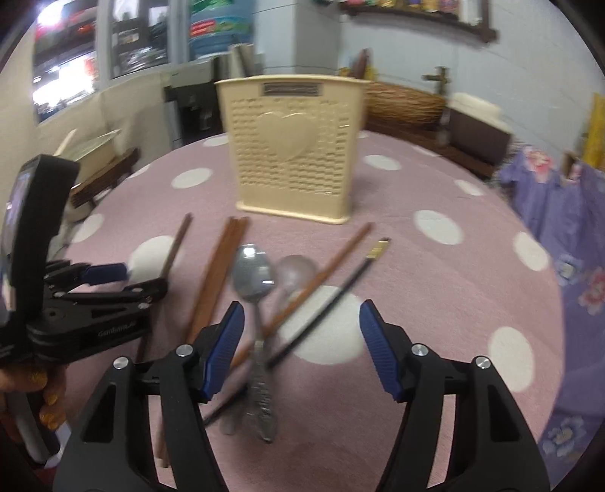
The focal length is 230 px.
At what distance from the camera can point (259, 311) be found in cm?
17.7

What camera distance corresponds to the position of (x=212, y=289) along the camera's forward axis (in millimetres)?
187

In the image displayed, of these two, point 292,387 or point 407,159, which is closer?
point 292,387

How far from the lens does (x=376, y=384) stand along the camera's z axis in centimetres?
13.4

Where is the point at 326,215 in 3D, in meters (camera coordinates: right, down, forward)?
(0.028, -0.033, 0.260)

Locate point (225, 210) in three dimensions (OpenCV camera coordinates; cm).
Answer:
(-9.5, -4.4, 28.0)

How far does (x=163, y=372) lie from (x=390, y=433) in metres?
0.139

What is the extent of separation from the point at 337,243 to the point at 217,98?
2.645ft

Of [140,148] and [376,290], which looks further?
[140,148]

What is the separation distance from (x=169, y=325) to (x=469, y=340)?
255mm

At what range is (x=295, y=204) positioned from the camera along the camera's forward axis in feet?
0.849

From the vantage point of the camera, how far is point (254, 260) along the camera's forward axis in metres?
0.201

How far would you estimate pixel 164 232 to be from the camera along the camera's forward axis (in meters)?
0.248

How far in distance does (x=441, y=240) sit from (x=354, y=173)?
7.17 inches

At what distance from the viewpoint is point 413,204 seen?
0.982ft

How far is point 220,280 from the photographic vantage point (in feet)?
0.641

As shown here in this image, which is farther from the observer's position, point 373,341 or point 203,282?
point 203,282
